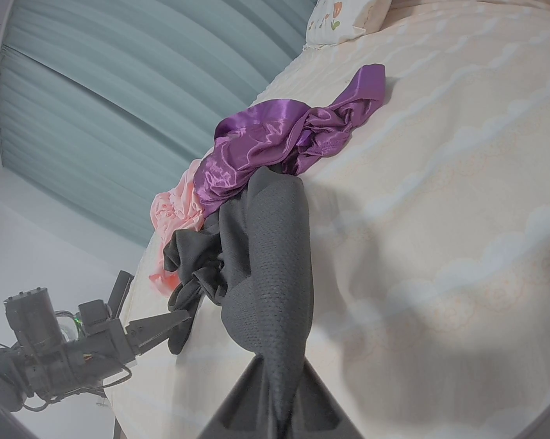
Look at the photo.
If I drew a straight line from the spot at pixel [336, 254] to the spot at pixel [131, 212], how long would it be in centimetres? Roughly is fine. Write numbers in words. Two hundred sixty-six centimetres
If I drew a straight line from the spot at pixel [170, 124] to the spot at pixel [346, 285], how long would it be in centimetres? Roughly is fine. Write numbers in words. One hundred seventy-six centimetres
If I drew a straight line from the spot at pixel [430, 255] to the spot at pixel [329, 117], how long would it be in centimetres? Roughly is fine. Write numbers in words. Eighteen centimetres
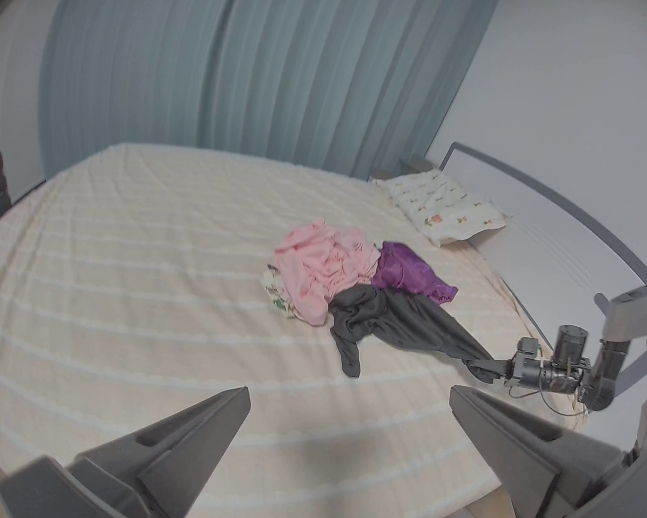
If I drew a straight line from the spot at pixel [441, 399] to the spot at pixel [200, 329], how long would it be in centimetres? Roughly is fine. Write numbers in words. Forty-five centimetres
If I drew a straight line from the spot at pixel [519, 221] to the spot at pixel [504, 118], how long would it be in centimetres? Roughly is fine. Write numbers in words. Sixty-three centimetres
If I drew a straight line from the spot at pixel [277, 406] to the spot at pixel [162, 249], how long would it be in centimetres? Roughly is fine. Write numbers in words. Forty-two centimetres
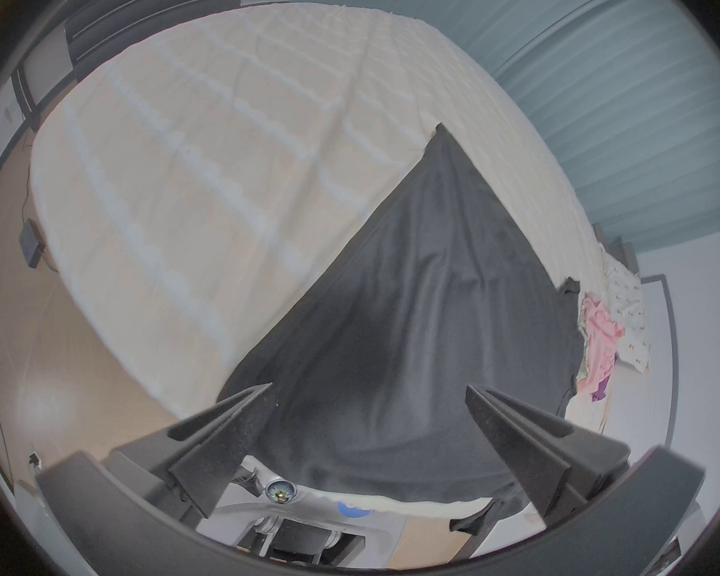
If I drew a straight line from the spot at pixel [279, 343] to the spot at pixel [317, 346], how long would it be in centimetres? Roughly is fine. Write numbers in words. Three centimetres
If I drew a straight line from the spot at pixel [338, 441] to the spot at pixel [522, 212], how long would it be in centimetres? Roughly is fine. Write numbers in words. Forty-six centimetres
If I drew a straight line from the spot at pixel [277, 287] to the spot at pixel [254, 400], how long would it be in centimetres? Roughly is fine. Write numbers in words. Eight centimetres
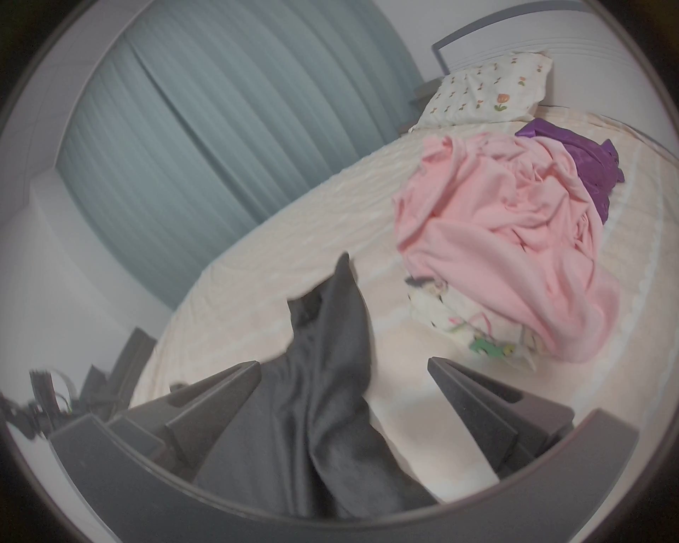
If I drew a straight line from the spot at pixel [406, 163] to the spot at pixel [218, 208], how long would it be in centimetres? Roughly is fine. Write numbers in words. One hundred thirty-eight centimetres
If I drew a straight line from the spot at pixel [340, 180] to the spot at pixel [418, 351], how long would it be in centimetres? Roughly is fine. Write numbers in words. Seventy-eight centimetres
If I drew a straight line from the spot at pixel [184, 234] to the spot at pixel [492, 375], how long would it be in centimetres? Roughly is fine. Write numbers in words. One hundred ninety-five centimetres
